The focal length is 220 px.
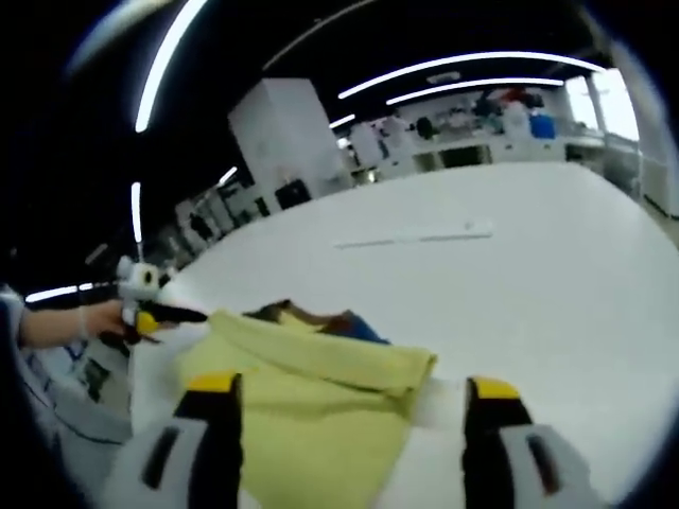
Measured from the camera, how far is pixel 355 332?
0.222 meters

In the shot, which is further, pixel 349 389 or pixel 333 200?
pixel 333 200

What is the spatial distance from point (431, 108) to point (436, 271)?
21.011 feet

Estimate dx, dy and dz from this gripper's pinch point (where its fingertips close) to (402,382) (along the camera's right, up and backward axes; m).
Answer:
(0.027, -0.023, -0.017)

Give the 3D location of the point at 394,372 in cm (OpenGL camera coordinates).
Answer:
(3.3, -7.3, -15.1)

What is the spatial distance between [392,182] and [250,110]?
2760 millimetres

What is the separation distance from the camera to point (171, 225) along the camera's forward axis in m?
4.211

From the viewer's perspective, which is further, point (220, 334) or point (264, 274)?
point (264, 274)

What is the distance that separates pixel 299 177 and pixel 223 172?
3.578m

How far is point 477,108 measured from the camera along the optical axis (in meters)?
3.688

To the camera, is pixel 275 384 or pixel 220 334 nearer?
pixel 275 384

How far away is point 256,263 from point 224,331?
32.0 centimetres

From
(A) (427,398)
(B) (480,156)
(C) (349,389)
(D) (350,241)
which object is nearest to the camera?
(A) (427,398)

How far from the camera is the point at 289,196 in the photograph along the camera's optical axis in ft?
8.466

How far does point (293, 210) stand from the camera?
124.4cm

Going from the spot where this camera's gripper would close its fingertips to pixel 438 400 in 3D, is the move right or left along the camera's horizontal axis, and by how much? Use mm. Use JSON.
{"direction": "right", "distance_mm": 54}

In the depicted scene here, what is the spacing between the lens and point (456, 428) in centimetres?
11.1

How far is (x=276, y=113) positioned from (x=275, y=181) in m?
0.966

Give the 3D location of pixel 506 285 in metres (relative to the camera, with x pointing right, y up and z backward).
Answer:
(0.169, -0.012, -0.198)

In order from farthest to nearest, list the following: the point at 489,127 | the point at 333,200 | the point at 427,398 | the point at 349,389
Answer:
the point at 489,127, the point at 333,200, the point at 349,389, the point at 427,398

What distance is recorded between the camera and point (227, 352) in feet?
0.905

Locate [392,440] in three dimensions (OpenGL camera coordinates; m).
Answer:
(0.028, -0.113, -0.119)

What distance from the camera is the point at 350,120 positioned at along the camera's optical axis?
462.6 cm

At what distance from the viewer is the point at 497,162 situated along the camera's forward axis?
5.070ft

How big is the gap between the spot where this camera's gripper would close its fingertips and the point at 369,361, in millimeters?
42

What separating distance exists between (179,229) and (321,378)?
243.42 inches

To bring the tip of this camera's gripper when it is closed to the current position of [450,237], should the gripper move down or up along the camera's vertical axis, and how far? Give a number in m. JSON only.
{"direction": "up", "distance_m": 0.115}
